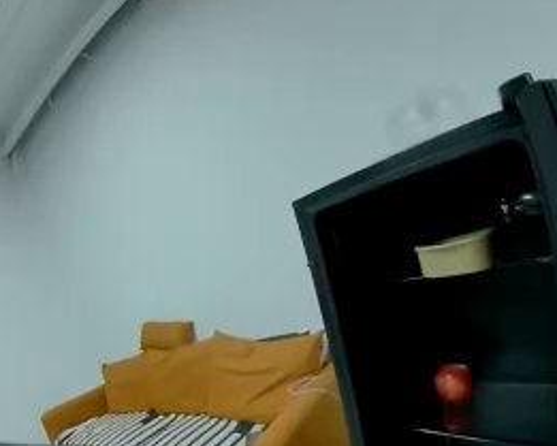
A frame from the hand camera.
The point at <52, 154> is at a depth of 2.27m.
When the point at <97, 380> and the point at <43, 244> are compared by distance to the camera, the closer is the point at <97, 380>.
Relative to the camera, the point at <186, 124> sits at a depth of 1.61m.
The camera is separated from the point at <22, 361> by 1.95m.
